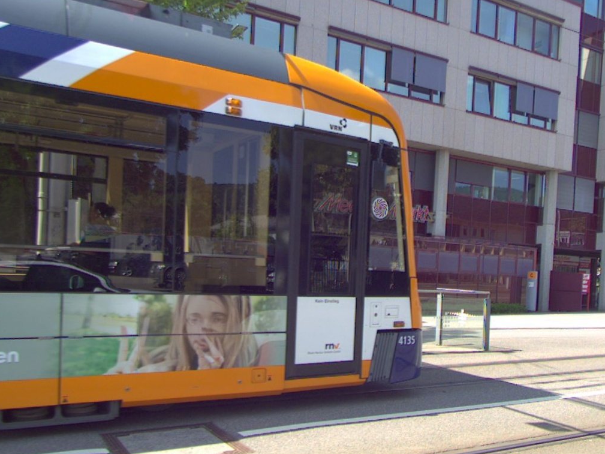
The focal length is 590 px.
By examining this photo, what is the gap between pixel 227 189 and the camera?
24.1 ft

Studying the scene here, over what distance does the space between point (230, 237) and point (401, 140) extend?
2.45 meters

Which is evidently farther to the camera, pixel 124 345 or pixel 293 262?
pixel 293 262

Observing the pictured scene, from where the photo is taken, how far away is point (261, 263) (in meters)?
6.47

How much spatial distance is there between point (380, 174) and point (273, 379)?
2.21 m

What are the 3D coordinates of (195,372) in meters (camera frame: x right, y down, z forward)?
(-0.89, 1.17, 4.86)

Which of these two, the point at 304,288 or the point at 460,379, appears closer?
the point at 304,288

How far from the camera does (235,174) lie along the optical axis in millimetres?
7363

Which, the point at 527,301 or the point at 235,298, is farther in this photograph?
the point at 527,301

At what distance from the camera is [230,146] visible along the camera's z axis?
6.54 meters

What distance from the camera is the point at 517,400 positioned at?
19.8 ft

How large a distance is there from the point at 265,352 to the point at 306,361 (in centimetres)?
43

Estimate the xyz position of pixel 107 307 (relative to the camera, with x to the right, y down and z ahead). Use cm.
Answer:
(-151, 60, 457)

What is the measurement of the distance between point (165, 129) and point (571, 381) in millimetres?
5652

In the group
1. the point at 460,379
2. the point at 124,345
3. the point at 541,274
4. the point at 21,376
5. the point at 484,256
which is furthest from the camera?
the point at 541,274

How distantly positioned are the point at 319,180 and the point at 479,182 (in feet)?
86.7

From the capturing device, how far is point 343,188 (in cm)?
734

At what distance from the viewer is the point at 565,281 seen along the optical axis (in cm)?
2967

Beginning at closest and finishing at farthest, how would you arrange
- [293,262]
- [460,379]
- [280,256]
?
[293,262] → [280,256] → [460,379]

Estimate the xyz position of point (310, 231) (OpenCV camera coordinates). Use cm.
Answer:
(7, 5, 549)

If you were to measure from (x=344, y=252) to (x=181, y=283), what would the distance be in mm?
2571

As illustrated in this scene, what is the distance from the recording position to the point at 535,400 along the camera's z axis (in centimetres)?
610

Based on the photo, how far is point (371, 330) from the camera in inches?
230
